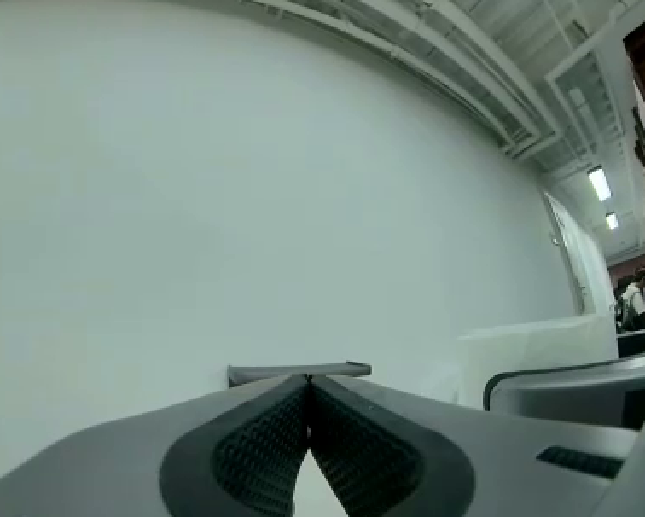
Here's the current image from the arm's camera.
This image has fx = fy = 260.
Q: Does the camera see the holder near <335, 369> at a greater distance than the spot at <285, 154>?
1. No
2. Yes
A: 1. No
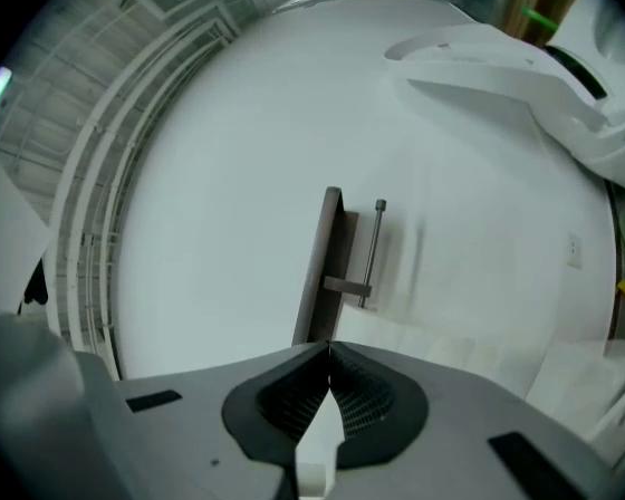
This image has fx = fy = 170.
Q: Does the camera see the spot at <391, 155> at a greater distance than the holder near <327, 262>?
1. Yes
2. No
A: 1. Yes
